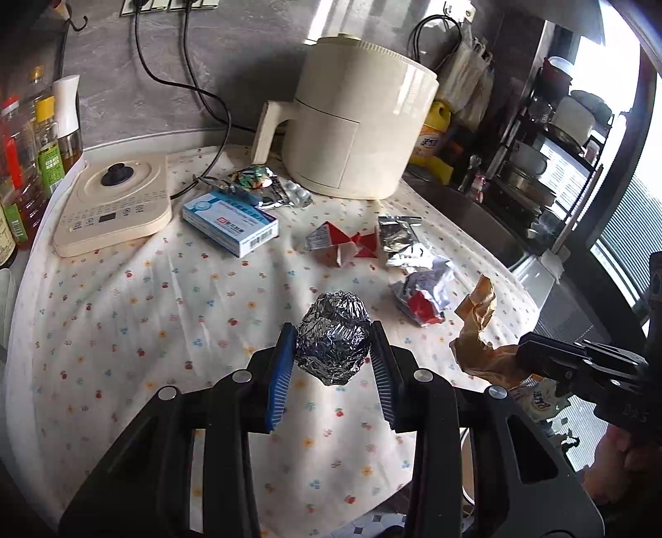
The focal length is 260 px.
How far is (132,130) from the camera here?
1.024ft

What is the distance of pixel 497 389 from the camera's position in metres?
0.065

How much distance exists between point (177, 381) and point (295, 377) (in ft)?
0.308

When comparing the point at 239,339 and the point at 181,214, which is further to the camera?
the point at 181,214

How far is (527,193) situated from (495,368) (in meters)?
0.692

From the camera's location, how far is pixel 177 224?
0.864ft

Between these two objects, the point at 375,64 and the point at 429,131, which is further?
the point at 429,131

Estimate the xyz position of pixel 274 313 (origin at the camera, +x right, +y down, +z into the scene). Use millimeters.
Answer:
(-51, 43, 224)

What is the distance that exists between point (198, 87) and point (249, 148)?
0.163 metres

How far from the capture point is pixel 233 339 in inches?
7.67

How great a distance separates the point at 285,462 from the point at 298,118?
420 millimetres

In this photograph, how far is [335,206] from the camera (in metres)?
0.384

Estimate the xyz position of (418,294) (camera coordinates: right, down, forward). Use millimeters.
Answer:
(82, 27, 227)

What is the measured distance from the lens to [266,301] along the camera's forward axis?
232mm

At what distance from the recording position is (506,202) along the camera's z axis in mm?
617

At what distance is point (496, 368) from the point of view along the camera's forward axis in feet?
0.417

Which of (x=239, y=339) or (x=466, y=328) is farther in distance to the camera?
(x=239, y=339)
